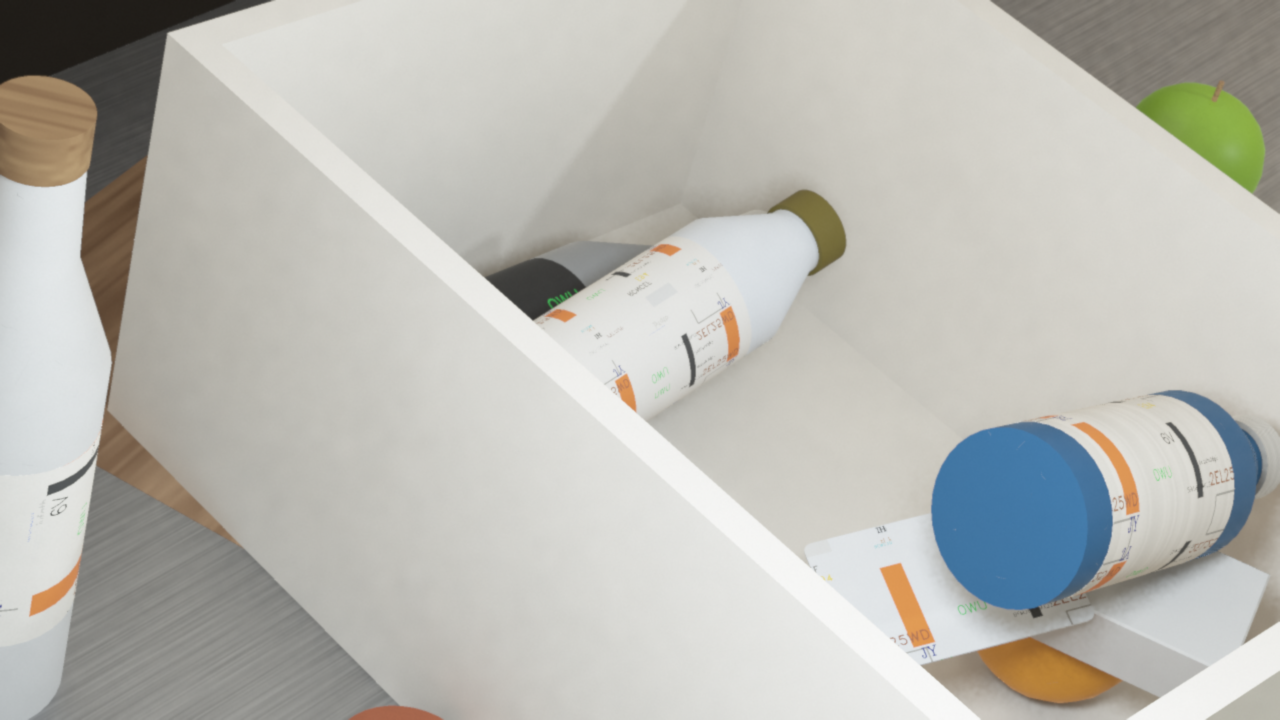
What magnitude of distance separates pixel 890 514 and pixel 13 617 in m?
0.36

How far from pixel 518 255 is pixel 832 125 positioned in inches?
5.37

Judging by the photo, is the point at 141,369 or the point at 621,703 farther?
the point at 141,369

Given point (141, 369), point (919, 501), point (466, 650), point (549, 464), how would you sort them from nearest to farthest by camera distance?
point (549, 464), point (466, 650), point (141, 369), point (919, 501)

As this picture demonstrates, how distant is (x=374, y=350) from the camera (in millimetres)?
981

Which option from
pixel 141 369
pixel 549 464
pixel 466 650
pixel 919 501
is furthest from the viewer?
pixel 919 501

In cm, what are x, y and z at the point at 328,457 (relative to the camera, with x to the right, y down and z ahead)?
(-10.5, 3.3, 101.9)

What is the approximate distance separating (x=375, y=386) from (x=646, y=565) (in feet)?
0.41

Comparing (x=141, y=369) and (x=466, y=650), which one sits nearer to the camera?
(x=466, y=650)

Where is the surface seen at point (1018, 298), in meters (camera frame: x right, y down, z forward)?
(0.145, -0.024, 1.166)

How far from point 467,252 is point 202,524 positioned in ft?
0.58

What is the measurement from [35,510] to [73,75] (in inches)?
14.90

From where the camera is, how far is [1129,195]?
111.0cm

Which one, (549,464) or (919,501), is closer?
(549,464)

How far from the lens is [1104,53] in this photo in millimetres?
1467

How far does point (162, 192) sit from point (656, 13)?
0.24m

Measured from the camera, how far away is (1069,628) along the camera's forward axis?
3.387 ft

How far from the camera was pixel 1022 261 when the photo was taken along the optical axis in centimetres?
115.8

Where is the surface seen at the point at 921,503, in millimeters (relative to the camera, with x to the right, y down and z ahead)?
(109, 56, 1176)

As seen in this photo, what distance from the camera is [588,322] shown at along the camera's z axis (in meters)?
1.07

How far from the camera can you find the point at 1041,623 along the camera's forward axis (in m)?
1.01

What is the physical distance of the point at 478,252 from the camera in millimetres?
1200

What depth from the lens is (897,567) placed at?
3.350 ft
